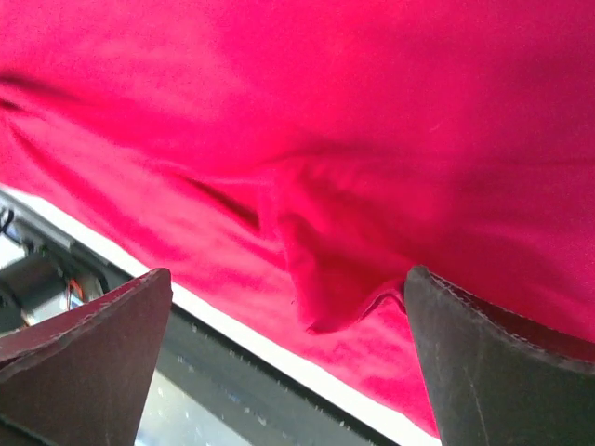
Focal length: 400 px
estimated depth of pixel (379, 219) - 18 centimetres.
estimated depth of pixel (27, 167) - 37 centimetres.
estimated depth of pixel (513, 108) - 13 centimetres.
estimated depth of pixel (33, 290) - 45 centimetres.
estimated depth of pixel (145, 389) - 12 centimetres.
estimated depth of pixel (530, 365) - 7 centimetres.
